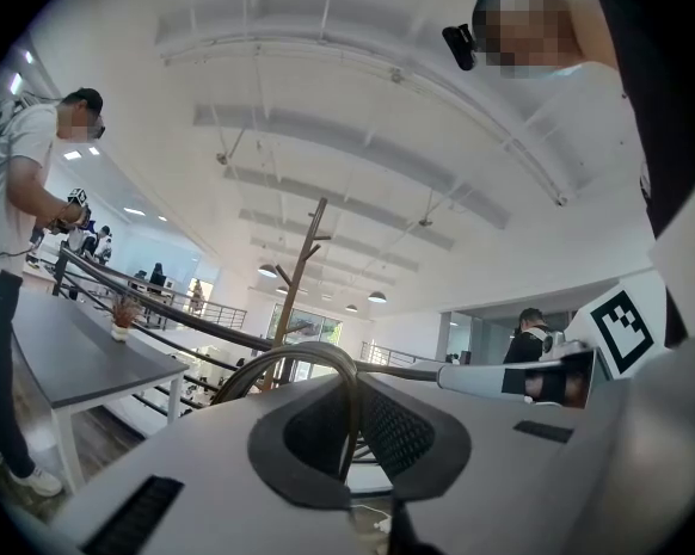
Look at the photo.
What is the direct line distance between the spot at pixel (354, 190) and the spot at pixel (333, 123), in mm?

1418 millimetres

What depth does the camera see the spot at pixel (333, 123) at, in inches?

83.5 inches

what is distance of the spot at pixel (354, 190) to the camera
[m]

3.433 metres

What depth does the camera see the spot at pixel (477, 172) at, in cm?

213.7 centimetres

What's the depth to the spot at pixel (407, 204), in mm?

3388 millimetres

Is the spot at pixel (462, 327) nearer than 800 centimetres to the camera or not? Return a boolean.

true

